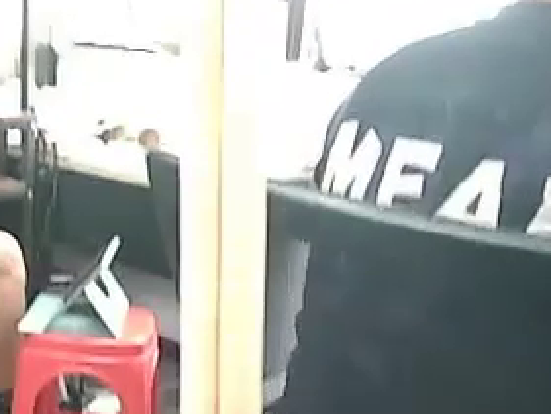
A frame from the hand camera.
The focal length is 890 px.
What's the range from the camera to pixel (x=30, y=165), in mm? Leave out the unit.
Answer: 1902
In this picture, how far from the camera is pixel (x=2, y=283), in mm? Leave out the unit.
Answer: 1722
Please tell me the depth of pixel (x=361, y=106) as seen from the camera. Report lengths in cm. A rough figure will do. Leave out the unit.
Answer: 68
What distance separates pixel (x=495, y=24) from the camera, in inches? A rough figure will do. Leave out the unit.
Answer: 25
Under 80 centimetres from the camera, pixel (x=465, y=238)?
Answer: yes
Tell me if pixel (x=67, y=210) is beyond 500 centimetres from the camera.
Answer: no
